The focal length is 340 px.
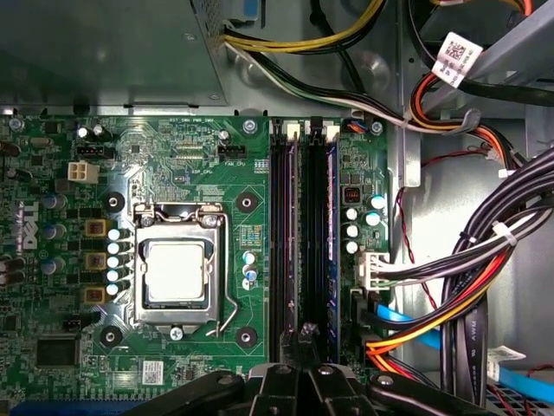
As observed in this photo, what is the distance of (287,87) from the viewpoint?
0.192m

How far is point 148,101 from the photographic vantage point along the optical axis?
19.7cm

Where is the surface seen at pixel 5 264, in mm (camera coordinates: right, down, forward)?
(-144, 28, 180)

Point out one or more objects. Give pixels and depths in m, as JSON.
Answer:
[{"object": "processor socket", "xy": [177, 273], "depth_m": 0.187}]

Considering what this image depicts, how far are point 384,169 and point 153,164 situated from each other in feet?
0.437

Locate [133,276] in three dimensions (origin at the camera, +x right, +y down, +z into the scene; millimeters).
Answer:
(-79, 35, 187)

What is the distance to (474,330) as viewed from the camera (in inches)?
5.56

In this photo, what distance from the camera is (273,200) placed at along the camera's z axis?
7.59 inches

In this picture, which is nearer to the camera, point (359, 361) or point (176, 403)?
point (176, 403)

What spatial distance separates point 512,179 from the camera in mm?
145

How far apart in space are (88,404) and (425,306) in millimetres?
200

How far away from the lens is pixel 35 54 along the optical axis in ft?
0.472

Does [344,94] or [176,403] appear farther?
[344,94]

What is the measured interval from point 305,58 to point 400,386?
184 mm

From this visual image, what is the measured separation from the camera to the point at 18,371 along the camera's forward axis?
18.8 cm

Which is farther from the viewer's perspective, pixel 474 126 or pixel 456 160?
pixel 456 160

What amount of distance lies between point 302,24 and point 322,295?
16.4 cm

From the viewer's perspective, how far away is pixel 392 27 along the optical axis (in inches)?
8.31
